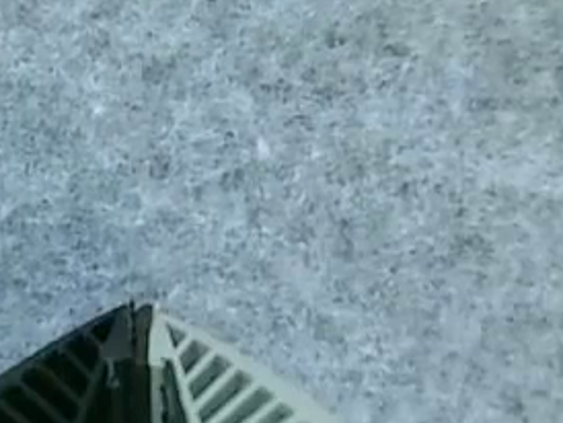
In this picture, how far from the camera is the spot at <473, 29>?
12.9 centimetres

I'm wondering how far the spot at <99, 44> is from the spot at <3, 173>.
2.3 centimetres

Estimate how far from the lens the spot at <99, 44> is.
12.6 centimetres

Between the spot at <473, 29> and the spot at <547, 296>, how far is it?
3.8 centimetres

